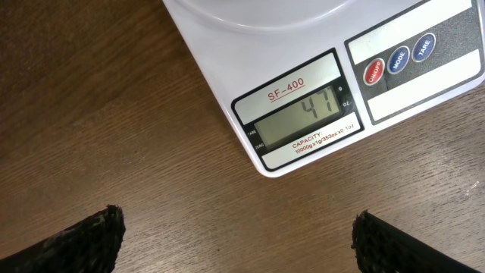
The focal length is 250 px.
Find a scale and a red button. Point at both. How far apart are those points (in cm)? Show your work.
Scale: pixel (323, 69), depth ≈ 14.3 cm
Red button: pixel (374, 70), depth ≈ 14.3 cm
Offset in the image plane ≈ 3.0 cm
Depth offset = 14.3 - 14.3 = 0.0 cm
Distance = sqrt(offset in the image plane^2 + depth offset^2) = sqrt(3.0^2 + 0.0^2) = 3.0 cm
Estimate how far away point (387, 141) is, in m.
0.174
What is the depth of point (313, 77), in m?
0.145
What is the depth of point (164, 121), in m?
0.179
